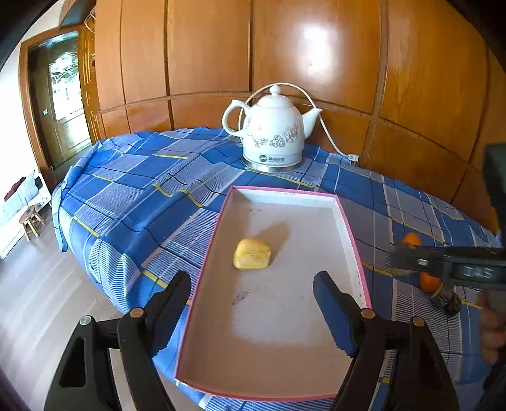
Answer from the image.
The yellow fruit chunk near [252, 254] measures 4cm across.
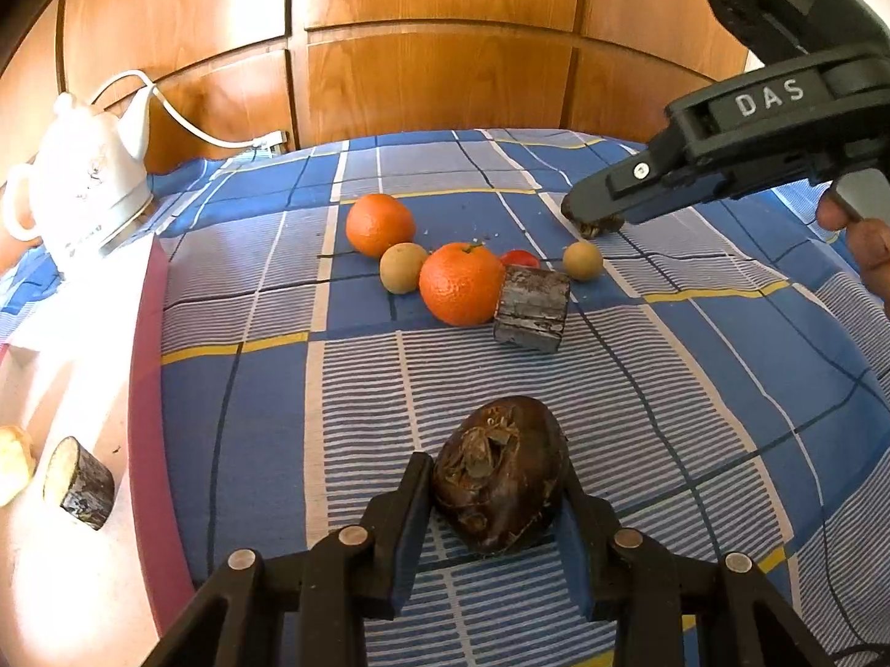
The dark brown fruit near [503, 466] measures 4cm across.
